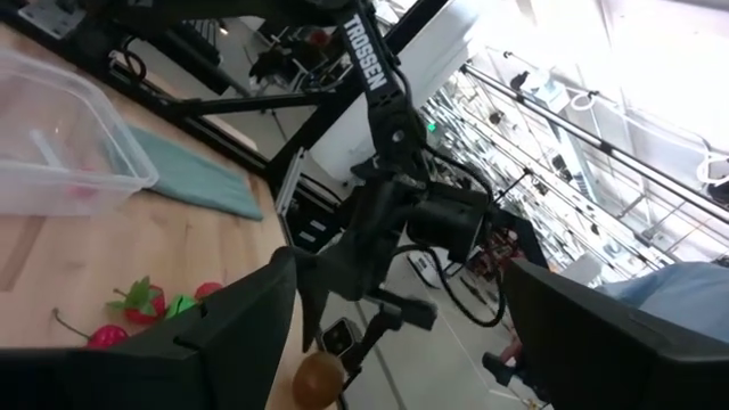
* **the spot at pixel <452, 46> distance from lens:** 3360 mm
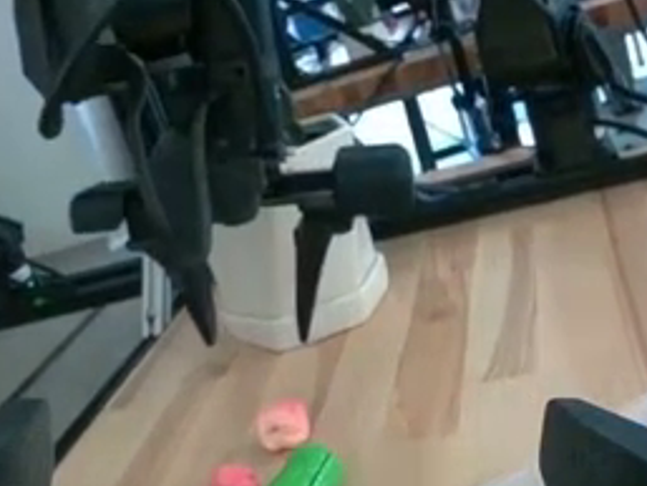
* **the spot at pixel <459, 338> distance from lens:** 535 mm
